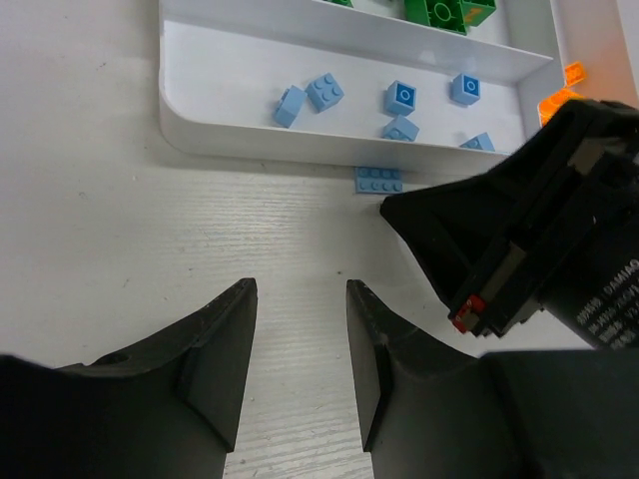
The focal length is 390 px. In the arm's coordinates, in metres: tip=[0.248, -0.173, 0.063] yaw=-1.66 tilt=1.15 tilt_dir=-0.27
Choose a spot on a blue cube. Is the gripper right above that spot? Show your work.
Blue cube: at (400, 100)
Going straight down, the gripper lands at: (267, 300)
Error right in the image ≈ 0.076 m
Error up in the image ≈ 0.124 m
Image right, in the arm's axes = (cos(yaw), sin(yaw)) = (cos(-1.66), sin(-1.66)) = (-0.089, -0.996)
Image up, in the arm's axes = (-sin(yaw), cos(yaw)) = (0.996, -0.089)
Move = error right * image right + error up * image up = 0.076 * (-0.089, -0.996) + 0.124 * (0.996, -0.089) = (0.117, -0.087) m
Target = tip + move = (0.248, -0.173) + (0.117, -0.087) = (0.365, -0.260) m
Distance to move = sqrt(0.117^2 + (-0.087)^2) = 0.146 m
Lined up (within 0.02 m)? 0.146 >= 0.02, so no
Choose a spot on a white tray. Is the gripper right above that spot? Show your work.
White tray: at (232, 54)
Going straight down, the gripper lands at: (267, 300)
Error right in the image ≈ -0.026 m
Error up in the image ≈ 0.135 m
Image right, in the arm's axes = (cos(yaw), sin(yaw)) = (cos(-1.66), sin(-1.66)) = (-0.089, -0.996)
Image up, in the arm's axes = (-sin(yaw), cos(yaw)) = (0.996, -0.089)
Move = error right * image right + error up * image up = -0.026 * (-0.089, -0.996) + 0.135 * (0.996, -0.089) = (0.137, 0.014) m
Target = tip + move = (0.248, -0.173) + (0.137, 0.014) = (0.385, -0.159) m
Distance to move = sqrt(0.137^2 + 0.014^2) = 0.138 m
Lined up (within 0.02 m)? 0.138 >= 0.02, so no
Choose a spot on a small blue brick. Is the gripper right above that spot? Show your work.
Small blue brick: at (324, 94)
Going straight down, the gripper lands at: (267, 300)
Error right in the image ≈ 0.026 m
Error up in the image ≈ 0.116 m
Image right, in the arm's axes = (cos(yaw), sin(yaw)) = (cos(-1.66), sin(-1.66)) = (-0.089, -0.996)
Image up, in the arm's axes = (-sin(yaw), cos(yaw)) = (0.996, -0.089)
Move = error right * image right + error up * image up = 0.026 * (-0.089, -0.996) + 0.116 * (0.996, -0.089) = (0.113, -0.036) m
Target = tip + move = (0.248, -0.173) + (0.113, -0.036) = (0.361, -0.209) m
Distance to move = sqrt(0.113^2 + (-0.036)^2) = 0.119 m
Lined up (within 0.02 m)? 0.119 >= 0.02, so no
